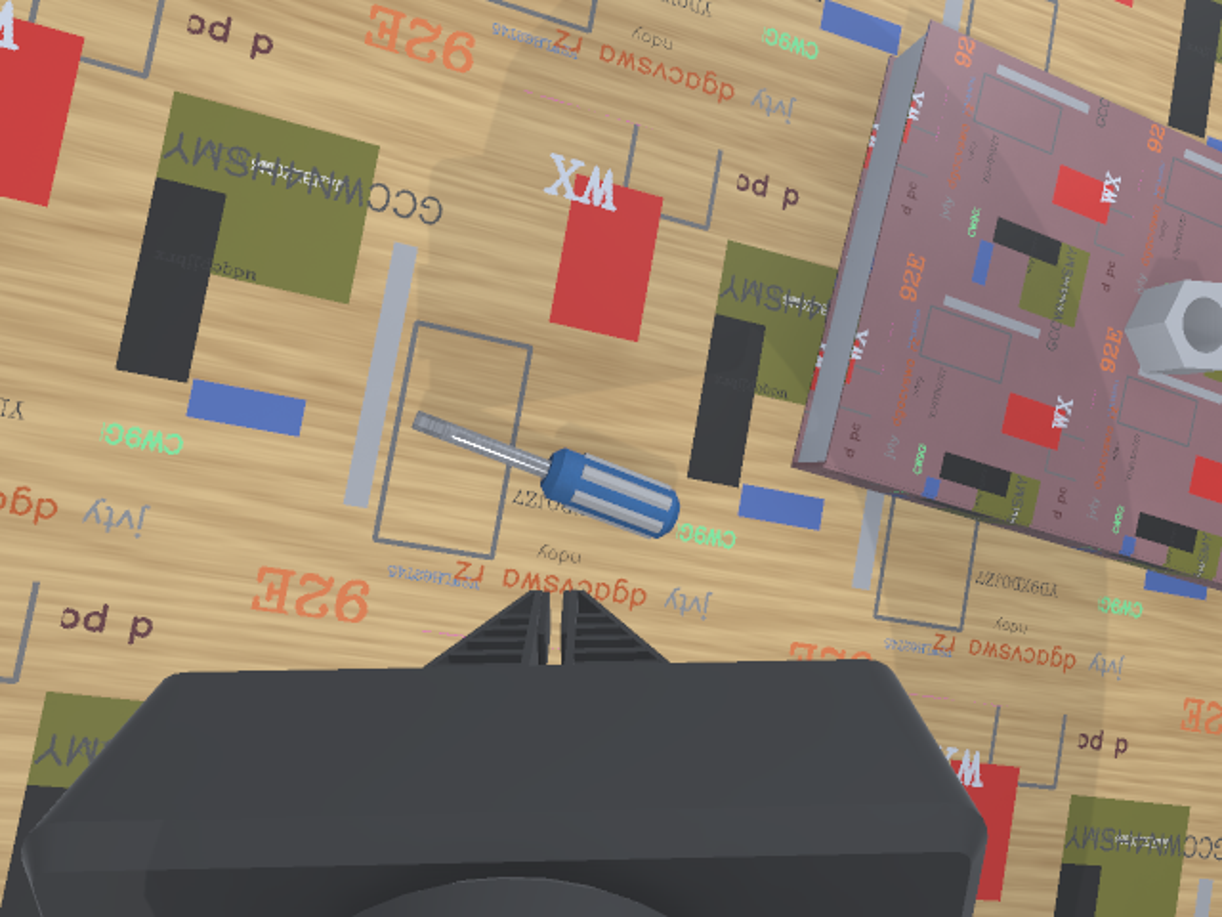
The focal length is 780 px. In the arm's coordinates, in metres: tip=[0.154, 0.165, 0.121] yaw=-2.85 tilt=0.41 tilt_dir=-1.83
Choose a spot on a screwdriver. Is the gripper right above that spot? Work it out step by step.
Screwdriver: pixel (577, 480)
Spot straight below the gripper: (509, 558)
Offset right in the picture ≈ 0.020 m
Offset up in the picture ≈ 0.026 m
Picture right, in the arm's axes = (cos(yaw), sin(yaw)) = (cos(-2.85), sin(-2.85)) = (-0.958, -0.287)
Picture up, in the arm's axes = (-sin(yaw), cos(yaw)) = (0.287, -0.958)
Move = offset right × picture right + offset up × picture up = 0.020 × (-0.958, -0.287) + 0.026 × (0.287, -0.958) = (-0.012, -0.031) m
New position = tip + move = (0.154, 0.165) + (-0.012, -0.031) = (0.142, 0.134) m
Distance to move = √((-0.012)² + (-0.031)²) = 0.033 m
Lined up (within 0.02 m)? 0.033 ≥ 0.02, so no
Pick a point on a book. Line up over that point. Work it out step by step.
Book: pixel (1022, 314)
Spot straight below the gripper: (509, 558)
Offset right in the picture ≈ 0.186 m
Offset up in the picture ≈ 0.085 m
Picture right, in the arm's axes = (cos(yaw), sin(yaw)) = (cos(-2.85), sin(-2.85)) = (-0.958, -0.287)
Picture up, in the arm's axes = (-sin(yaw), cos(yaw)) = (0.287, -0.958)
Move = offset right × picture right + offset up × picture up = 0.186 × (-0.958, -0.287) + 0.085 × (0.287, -0.958) = (-0.154, -0.135) m
New position = tip + move = (0.154, 0.165) + (-0.154, -0.135) = (0.000, 0.030) m
Distance to move = √((-0.154)² + (-0.135)²) = 0.205 m
Lined up before the move (within 0.02 m)? 0.205 ≥ 0.02, so no
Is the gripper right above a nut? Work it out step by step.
Nut: pixel (1165, 333)
Spot straight below the gripper: (509, 558)
Offset right in the picture ≈ 0.234 m
Offset up in the picture ≈ 0.077 m
Picture right, in the arm's axes = (cos(yaw), sin(yaw)) = (cos(-2.85), sin(-2.85)) = (-0.958, -0.287)
Picture up, in the arm's axes = (-sin(yaw), cos(yaw)) = (0.287, -0.958)
Move = offset right × picture right + offset up × picture up = 0.234 × (-0.958, -0.287) + 0.077 × (0.287, -0.958) = (-0.202, -0.141) m
New position = tip + move = (0.154, 0.165) + (-0.202, -0.141) = (-0.048, 0.024) m
Distance to move = √((-0.202)² + (-0.141)²) = 0.246 m
Lined up (within 0.02 m)? 0.246 ≥ 0.02, so no
